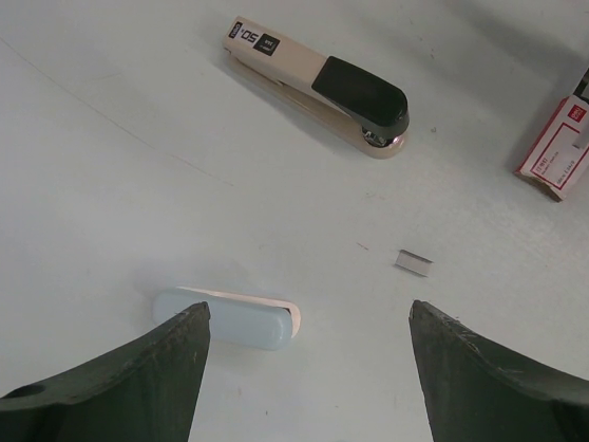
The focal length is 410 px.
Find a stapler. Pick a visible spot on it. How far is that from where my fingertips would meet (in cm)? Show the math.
Where the fingertips would meet: pixel (307, 306), depth: about 14.9 cm
Stapler: pixel (362, 108), depth: about 26.3 cm
Ahead = object depth - fingertip depth = 26.3 - 14.9 = 11.4 cm
Right of the fingertips: about 3.4 cm
Down from the fingertips: about -11.2 cm
Straight-line distance = sqrt(ahead^2 + right^2 + down^2) = sqrt(11.4^2 + 3.4^2 + (-11.2)^2) = 16.3 cm
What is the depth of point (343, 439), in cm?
32.2
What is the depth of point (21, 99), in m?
0.341
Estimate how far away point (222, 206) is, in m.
0.328
